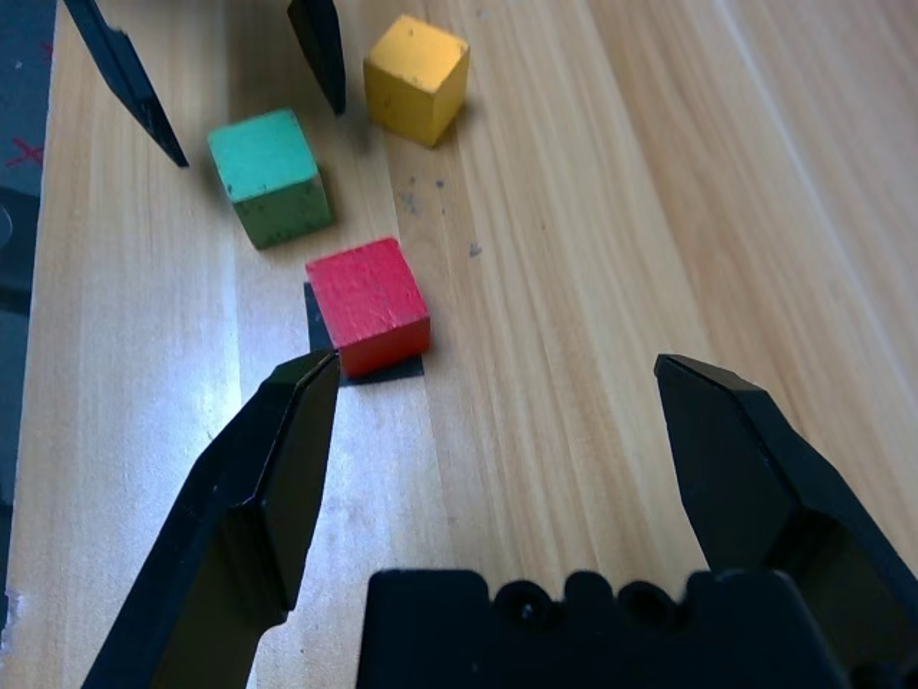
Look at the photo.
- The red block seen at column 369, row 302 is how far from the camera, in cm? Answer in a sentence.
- From the viewpoint of this photo, the red block seen at column 369, row 302 is 22.5 centimetres away.
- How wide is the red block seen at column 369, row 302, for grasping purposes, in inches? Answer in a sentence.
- The red block seen at column 369, row 302 has a width of 1.6 inches.
